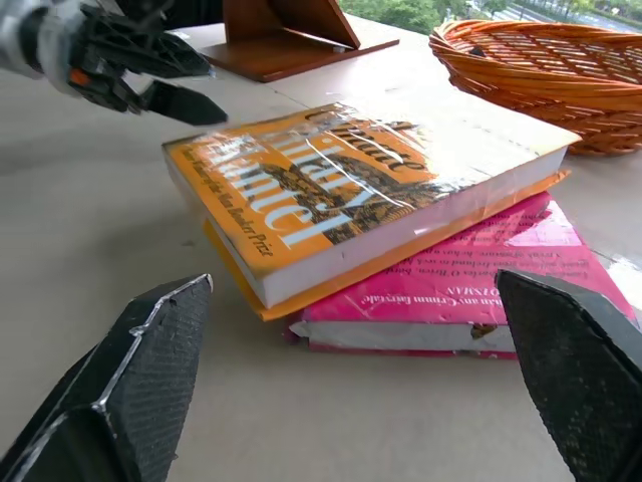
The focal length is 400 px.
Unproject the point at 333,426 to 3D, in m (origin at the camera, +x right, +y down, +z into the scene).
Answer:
(0.008, 0.077, 0.164)

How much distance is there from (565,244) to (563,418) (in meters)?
0.168

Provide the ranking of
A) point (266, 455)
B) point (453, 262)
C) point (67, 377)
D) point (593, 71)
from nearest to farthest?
1. point (67, 377)
2. point (266, 455)
3. point (453, 262)
4. point (593, 71)

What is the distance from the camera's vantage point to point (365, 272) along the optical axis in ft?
0.628

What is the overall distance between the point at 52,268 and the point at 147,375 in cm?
20.5

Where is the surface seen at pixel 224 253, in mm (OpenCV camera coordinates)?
(-45, 6, 196)

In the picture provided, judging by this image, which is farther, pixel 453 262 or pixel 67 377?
pixel 453 262

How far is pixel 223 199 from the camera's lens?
20.5 cm

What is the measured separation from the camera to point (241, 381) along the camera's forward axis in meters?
0.178

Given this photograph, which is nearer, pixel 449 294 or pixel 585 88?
pixel 449 294

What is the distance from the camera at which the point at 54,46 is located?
26.3cm

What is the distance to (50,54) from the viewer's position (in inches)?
10.45

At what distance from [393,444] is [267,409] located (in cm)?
5.4

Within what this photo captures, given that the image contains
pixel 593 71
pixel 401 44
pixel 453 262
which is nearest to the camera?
pixel 453 262

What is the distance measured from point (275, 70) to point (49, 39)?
0.273m

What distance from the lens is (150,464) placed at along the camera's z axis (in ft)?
0.216

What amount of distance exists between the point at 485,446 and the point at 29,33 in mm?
367

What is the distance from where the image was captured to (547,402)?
78 mm

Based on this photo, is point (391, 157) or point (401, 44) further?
point (401, 44)

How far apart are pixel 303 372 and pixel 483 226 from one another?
0.423 ft

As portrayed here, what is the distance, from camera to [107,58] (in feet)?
0.875

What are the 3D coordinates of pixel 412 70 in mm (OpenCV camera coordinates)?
(129, -227, 522)

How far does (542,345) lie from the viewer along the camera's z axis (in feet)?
0.263
